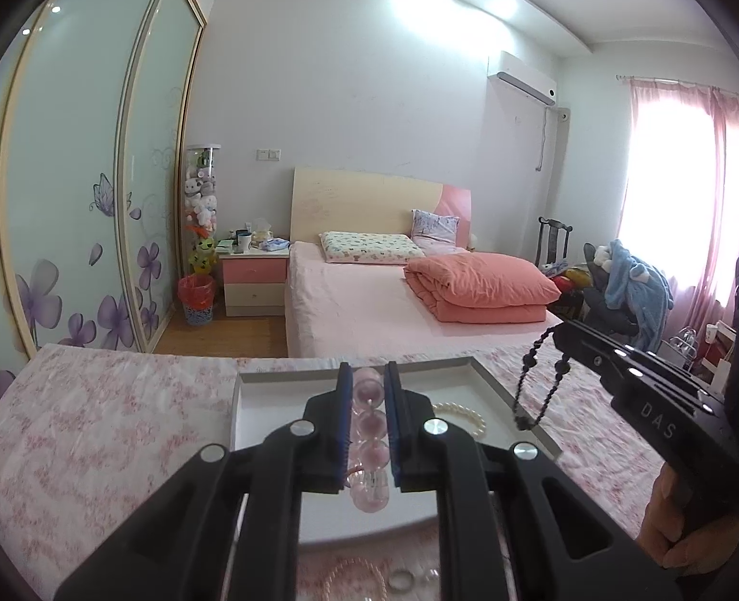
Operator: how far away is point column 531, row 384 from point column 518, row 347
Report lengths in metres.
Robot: About 0.122 m.
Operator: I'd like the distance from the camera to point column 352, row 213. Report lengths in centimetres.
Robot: About 214.0 cm.
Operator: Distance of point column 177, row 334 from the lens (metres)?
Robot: About 1.588 m.
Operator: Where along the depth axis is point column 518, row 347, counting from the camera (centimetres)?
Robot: About 52.3 cm.
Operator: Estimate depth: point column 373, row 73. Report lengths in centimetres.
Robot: About 177.7 cm.
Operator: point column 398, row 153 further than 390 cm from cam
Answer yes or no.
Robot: No.
